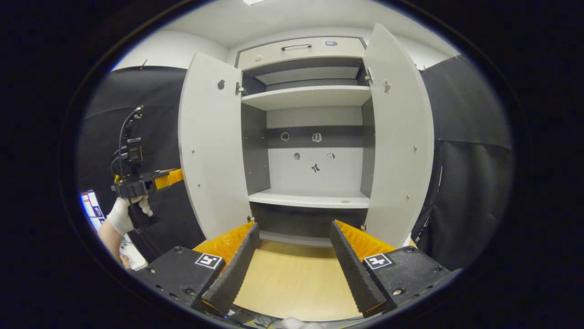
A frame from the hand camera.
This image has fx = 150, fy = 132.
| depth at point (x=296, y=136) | 23 in |
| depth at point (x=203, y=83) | 8 in |
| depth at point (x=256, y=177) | 20 in |
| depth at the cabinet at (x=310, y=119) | 22 in |
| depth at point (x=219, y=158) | 12 in |
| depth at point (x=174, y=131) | 22 in |
